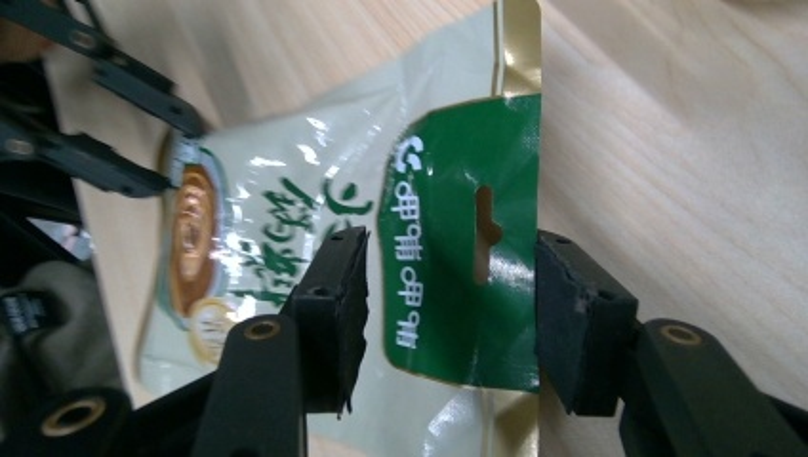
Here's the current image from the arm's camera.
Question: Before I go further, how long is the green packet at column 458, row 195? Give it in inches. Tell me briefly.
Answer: About 3.1 inches.

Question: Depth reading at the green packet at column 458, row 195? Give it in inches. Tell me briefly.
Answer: It's 4.5 inches away.

